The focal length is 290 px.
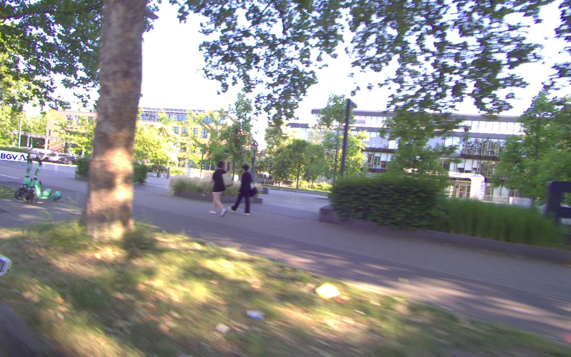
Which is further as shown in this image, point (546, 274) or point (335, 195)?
point (335, 195)

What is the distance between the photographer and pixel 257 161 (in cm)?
3813

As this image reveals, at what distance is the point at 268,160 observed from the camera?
3600 cm

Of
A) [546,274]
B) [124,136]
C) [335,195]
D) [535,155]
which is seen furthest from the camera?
[535,155]

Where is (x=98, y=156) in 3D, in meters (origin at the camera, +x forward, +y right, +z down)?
(4.17, -2.67, -0.41)

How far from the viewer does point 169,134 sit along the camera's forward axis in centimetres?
4386

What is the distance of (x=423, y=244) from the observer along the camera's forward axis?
24.5ft

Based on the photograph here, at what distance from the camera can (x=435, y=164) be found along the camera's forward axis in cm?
1600

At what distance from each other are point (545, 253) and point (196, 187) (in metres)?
11.7

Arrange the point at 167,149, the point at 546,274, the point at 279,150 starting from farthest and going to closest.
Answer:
the point at 167,149
the point at 279,150
the point at 546,274

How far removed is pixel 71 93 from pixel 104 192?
932 cm

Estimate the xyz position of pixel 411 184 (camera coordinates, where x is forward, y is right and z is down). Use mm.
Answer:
(8383, 3567, -56)

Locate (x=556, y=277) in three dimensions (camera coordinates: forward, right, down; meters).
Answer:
(5.43, 4.99, 1.62)

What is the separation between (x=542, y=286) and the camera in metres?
4.78

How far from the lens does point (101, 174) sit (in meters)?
4.19

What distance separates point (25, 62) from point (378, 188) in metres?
14.4

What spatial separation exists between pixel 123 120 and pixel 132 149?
0.42 meters

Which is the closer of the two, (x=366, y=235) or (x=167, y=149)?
(x=366, y=235)

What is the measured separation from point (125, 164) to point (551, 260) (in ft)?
29.3

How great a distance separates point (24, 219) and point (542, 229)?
11575 millimetres

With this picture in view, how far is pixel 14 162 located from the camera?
2694cm

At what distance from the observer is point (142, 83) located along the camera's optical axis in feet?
14.9
